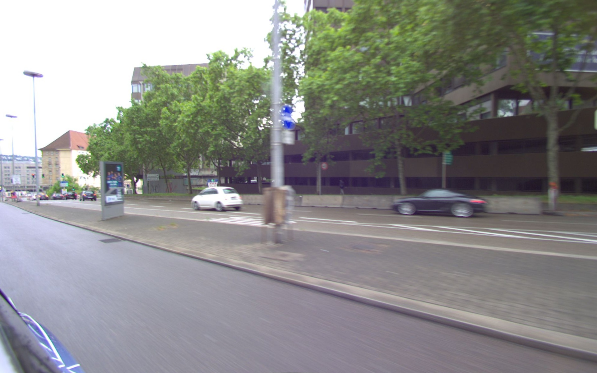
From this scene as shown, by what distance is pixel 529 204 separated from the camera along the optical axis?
584 inches

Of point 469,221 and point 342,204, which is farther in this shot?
point 342,204

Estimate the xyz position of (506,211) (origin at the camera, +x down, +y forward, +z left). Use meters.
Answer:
(1.03, 12.78, -8.76)

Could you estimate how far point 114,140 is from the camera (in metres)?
51.6

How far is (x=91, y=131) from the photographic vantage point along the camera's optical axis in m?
61.9

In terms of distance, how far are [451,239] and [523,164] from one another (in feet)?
60.4

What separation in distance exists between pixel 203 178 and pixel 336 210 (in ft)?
163

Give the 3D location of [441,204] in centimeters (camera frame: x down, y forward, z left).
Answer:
(84, 1407, -672)

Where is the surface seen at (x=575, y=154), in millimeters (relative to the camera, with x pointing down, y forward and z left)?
(-1874, 19590, -17766)

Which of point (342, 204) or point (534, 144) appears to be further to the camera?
point (534, 144)

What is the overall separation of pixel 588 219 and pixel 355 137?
20.3 metres

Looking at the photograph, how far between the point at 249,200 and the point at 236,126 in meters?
20.8

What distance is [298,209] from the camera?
21.3 m

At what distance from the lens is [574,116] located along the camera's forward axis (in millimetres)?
19527

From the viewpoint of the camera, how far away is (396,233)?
8904 mm

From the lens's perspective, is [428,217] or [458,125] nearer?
[428,217]

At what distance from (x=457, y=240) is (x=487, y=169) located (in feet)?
61.4

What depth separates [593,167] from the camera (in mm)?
19012

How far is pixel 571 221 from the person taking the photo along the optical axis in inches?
468

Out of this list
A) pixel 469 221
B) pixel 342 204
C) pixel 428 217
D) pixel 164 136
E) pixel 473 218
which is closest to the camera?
pixel 469 221

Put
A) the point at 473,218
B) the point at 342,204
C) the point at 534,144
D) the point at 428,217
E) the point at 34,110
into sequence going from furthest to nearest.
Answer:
the point at 34,110, the point at 534,144, the point at 342,204, the point at 428,217, the point at 473,218

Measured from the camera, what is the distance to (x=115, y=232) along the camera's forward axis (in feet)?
34.5

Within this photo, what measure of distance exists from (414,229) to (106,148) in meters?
54.6
